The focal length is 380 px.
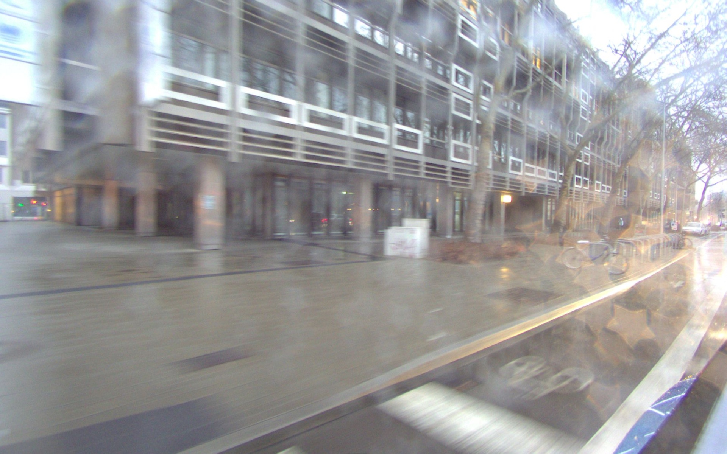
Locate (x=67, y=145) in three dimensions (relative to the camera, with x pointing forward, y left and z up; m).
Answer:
(16.14, 12.50, 3.21)

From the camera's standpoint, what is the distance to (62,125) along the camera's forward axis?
39.6 feet

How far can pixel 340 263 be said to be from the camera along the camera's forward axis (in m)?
10.4

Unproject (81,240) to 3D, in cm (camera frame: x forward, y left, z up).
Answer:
(1619, 1194, -73)

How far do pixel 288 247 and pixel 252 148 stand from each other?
12.1 ft

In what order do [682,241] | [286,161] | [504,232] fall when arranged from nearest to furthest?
[286,161]
[682,241]
[504,232]

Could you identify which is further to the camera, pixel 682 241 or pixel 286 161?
pixel 682 241

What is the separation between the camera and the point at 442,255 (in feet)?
40.3

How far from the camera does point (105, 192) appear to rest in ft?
76.4

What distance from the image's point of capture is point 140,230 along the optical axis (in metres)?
17.9

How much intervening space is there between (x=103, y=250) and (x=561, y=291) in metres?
12.9

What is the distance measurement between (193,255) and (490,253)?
9.53m

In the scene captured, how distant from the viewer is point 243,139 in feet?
42.8

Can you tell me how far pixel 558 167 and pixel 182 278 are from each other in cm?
3308

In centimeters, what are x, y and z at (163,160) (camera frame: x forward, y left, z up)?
(1419, 737, 227)

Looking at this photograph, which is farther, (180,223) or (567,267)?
(180,223)

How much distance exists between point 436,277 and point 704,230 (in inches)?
1813

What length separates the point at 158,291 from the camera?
6624 millimetres

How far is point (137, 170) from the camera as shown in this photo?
18231mm

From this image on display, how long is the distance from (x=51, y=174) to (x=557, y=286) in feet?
83.4

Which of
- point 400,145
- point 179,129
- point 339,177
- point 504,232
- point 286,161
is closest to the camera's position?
point 179,129

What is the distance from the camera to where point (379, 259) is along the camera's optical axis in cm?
1156

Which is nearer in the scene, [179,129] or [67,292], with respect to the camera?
[67,292]
